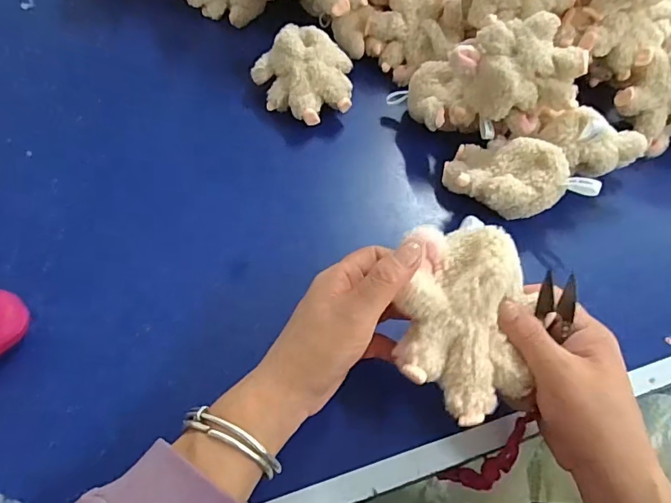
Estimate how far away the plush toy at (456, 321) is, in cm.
32.0
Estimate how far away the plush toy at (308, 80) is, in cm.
54.5
